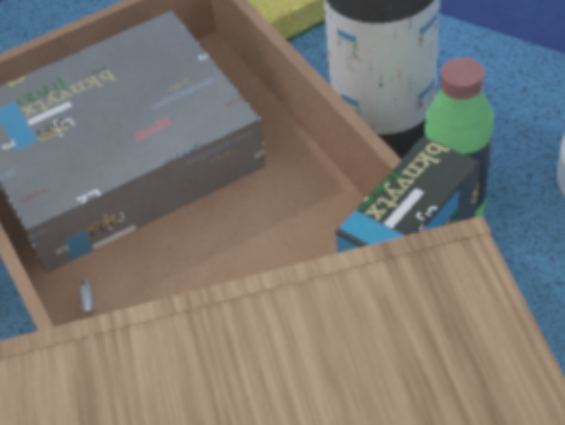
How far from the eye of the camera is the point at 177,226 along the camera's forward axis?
2.756 feet

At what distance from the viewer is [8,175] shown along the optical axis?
810 mm

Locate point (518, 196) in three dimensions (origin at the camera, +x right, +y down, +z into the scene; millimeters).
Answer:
(193, -13, 831)

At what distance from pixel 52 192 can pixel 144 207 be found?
0.258 ft

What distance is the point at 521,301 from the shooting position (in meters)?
0.369

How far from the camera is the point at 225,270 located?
0.804 m

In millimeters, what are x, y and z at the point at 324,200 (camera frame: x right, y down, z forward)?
(35, -10, 844)

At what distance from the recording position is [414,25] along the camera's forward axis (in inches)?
29.88

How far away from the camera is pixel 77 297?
0.800m

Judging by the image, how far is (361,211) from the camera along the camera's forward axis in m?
0.576

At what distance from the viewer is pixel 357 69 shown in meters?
0.791

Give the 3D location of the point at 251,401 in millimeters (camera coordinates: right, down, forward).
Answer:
(-11, 67, 351)

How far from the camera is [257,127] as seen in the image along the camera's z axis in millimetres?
835

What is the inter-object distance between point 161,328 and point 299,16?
0.642m
